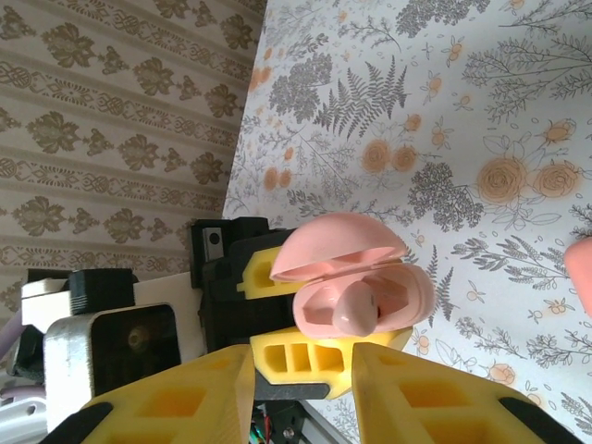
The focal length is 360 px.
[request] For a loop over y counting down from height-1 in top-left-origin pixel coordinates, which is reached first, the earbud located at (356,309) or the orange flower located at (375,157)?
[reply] the earbud
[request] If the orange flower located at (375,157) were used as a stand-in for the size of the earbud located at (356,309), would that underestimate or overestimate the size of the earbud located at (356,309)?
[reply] overestimate
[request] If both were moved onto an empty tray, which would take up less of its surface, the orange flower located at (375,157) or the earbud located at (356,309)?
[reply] the earbud
